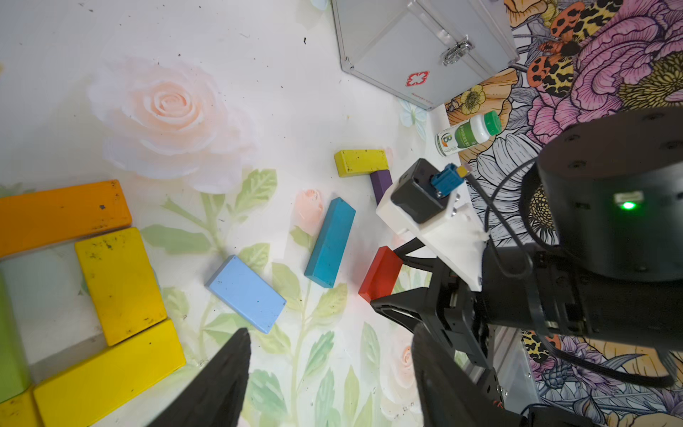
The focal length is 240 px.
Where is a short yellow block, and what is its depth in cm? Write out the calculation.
Position in the image: (120, 285)
Edge pixels: (104, 235), (139, 332)
Apparent span = sqrt((139 - 104)^2 + (332 - 235)^2) = 103 px
Real span ≈ 5.9 cm
Distance from the camera = focal length * real span / apparent span = 240 * 5.9 / 103 = 13.7 cm
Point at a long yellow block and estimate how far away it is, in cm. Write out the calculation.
Position in the image: (110, 373)
Edge pixels: (98, 354), (123, 404)
Apparent span = sqrt((123 - 98)^2 + (404 - 354)^2) = 56 px
Real span ≈ 3.1 cm
Distance from the camera = focal length * real span / apparent span = 240 * 3.1 / 56 = 13.3 cm
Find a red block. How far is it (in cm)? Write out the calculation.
Position in the image: (377, 273)
Edge pixels: (370, 302), (394, 251)
Apparent span = sqrt((394 - 370)^2 + (302 - 251)^2) = 56 px
Real span ≈ 6.1 cm
Distance from the camera = focal length * real span / apparent span = 240 * 6.1 / 56 = 26.1 cm
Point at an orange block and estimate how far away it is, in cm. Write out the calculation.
Position in the image: (62, 216)
Edge pixels: (54, 189), (66, 240)
Apparent span = sqrt((66 - 54)^2 + (240 - 189)^2) = 52 px
Real span ≈ 2.9 cm
Distance from the camera = focal length * real span / apparent span = 240 * 2.9 / 52 = 13.4 cm
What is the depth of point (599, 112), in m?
0.450
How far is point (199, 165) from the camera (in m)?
0.201
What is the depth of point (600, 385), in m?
0.505
